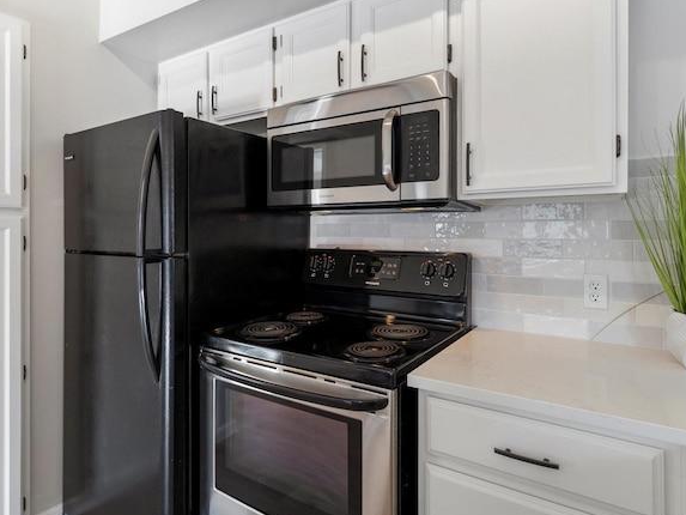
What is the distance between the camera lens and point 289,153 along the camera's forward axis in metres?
1.73

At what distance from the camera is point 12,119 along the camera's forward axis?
176 centimetres

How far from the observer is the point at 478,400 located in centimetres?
105

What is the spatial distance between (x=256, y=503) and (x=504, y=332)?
103 cm

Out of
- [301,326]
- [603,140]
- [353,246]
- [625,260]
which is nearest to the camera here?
[603,140]

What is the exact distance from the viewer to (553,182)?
4.14 feet

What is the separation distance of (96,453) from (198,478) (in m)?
0.53

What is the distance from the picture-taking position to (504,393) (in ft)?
3.35

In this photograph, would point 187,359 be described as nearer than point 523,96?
No

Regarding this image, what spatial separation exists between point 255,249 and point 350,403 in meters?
0.84

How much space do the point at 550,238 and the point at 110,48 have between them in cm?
219

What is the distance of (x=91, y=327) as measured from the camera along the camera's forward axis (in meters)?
1.80

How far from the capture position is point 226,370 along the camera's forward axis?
1.45 m

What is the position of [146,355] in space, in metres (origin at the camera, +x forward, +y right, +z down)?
(1.51, -0.66, 0.33)

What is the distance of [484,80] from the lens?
1.36 meters

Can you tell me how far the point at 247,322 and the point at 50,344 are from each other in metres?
0.94

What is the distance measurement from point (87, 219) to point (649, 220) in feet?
6.80

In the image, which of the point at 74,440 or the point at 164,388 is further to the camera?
the point at 74,440

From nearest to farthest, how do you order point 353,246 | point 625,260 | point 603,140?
point 603,140
point 625,260
point 353,246

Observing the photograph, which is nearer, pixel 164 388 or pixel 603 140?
pixel 603 140

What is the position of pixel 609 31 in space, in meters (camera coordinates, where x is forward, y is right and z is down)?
(1.17, 0.73, -0.62)

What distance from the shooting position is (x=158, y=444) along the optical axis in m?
1.52

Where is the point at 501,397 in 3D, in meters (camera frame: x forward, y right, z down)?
(1.02, 0.37, 0.32)
